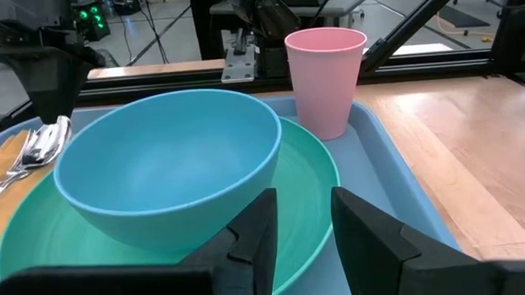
Query: For alignment with the blue bowl at (x=165, y=166), what lateral step should the arm take?
Result: left: 0.107 m
Query: how far ahead along the gripper direction is the blue bowl at (x=165, y=166)
Result: 0.146 m
